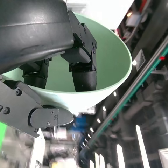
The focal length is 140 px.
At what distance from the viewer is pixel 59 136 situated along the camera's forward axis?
5590 millimetres

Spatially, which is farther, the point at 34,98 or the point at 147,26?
the point at 147,26

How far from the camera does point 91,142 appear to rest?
6576mm

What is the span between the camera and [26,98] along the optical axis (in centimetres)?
8.9

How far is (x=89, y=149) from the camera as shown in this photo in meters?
6.463

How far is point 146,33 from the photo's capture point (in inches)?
148.69

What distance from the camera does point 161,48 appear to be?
10.253 feet

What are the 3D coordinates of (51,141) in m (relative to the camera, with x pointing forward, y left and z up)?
(5.645, 1.342, -2.423)

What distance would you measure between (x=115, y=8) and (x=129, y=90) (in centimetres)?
286.7

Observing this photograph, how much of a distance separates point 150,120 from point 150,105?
0.403 m

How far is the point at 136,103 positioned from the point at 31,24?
4717 mm

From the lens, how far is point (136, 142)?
4.313 meters

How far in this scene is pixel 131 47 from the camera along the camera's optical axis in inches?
177.76

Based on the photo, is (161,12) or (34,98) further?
(161,12)

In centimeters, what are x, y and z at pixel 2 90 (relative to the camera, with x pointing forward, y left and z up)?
(7.4, 4.6, -0.3)

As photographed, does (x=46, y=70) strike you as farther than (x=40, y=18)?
Yes

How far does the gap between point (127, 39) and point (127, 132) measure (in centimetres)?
318.9
